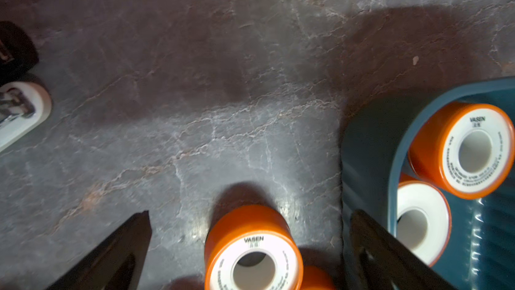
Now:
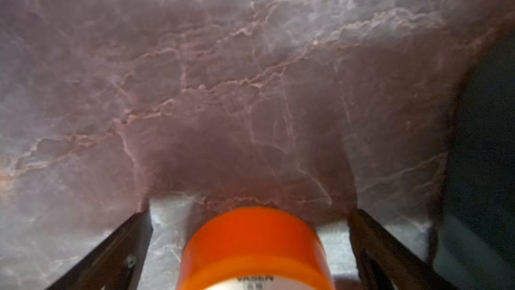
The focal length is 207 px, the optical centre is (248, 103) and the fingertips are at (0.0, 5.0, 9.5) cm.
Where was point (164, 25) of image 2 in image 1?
[205, 106]
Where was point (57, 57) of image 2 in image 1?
[143, 123]
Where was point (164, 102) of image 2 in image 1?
[202, 146]
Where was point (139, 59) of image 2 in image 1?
[190, 123]
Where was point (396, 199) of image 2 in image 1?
[326, 195]
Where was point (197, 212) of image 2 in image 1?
[217, 210]
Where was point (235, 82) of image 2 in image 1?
[241, 134]
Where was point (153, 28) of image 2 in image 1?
[199, 108]
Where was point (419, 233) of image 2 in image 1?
[339, 215]
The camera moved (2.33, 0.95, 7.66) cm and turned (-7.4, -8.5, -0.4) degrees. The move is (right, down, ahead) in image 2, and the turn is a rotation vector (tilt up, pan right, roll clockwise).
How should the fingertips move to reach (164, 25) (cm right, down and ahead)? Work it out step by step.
Match in image 1: (205, 106)
Lens distortion: small
With the camera's turn undone = (205, 106) rotated by (7.4, 8.5, 0.4) degrees = (236, 79)
Disparity in x = 236 - 164 = 72 px
Pixels from centre = 236 - 248 = -12 px
Depth = (focal length × move right - pixels from centre × move ahead) / disparity = (207 × 2.33 - (-12) × 7.66) / 72 = (482.31 - (-91.92)) / 72 = 574.23 / 72 = 8.0 cm
Right of the camera ≈ -3.2 cm
Down from the camera ≈ -2.8 cm
From the fingertips = (right, down, depth) - fingertips = (-3.2, -2.8, 8.0) - (0.0, 5.0, 9.5) = (-3.2, -7.8, -1.5) cm
If I closed now, would that point be between the fingertips? no
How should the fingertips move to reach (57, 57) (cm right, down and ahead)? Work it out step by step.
Match in image 1: (143, 123)
Lens distortion: small
With the camera's turn undone = (143, 123) rotated by (7.4, 8.5, 0.4) degrees = (179, 95)
Disparity in x = 179 - 57 = 122 px
Pixels from centre = 179 - 248 = -69 px
Depth = (focal length × move right - pixels from centre × move ahead) / disparity = (207 × 2.33 - (-69) × 7.66) / 122 = (482.31 - (-528.54)) / 122 = 1010.85 / 122 = 8.3 cm
Right of the camera ≈ -7.7 cm
Down from the camera ≈ -1.7 cm
From the fingertips = (right, down, depth) - fingertips = (-7.7, -1.7, 8.3) - (0.0, 5.0, 9.5) = (-7.7, -6.7, -1.2) cm
If I closed now, would that point be between the fingertips? no
